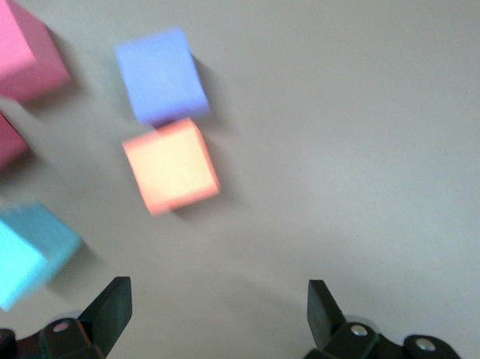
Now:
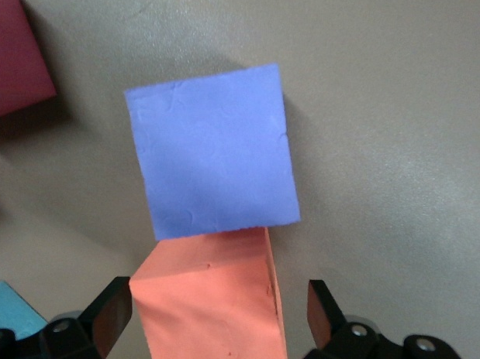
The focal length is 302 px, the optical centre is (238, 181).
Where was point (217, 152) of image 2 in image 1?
[160, 68]
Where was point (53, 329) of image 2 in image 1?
on the gripper
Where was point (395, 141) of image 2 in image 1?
[262, 74]
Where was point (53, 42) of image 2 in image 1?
[65, 46]
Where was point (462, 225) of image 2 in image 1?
[310, 115]
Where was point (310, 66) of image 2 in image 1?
[209, 41]
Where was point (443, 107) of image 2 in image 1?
[282, 53]
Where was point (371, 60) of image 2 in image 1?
[239, 34]
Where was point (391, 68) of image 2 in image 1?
[251, 36]
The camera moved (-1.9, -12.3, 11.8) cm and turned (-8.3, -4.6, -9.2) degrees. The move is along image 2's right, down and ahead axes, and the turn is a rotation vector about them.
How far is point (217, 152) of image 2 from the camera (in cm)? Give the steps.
In image 1: (160, 68)
Lens distortion: small
With the camera's turn undone = (160, 68) rotated by (8.3, 4.6, 9.2) degrees = (204, 7)
Disparity in y = 7 − 152 = -145 px
Pixels from centre = 7 − 181 = -174 px
Depth = (focal length × move down − pixels from centre × move ahead) / disparity = (302 × (-12.3) − (-174) × 11.8) / (-145) = (-3714.6 − (-2053.2)) / (-145) = -1661.4 / (-145) = 11.5 cm
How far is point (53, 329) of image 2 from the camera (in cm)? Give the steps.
In image 1: it moves with the camera, so can't triangulate
Depth ≈ 10.2 cm
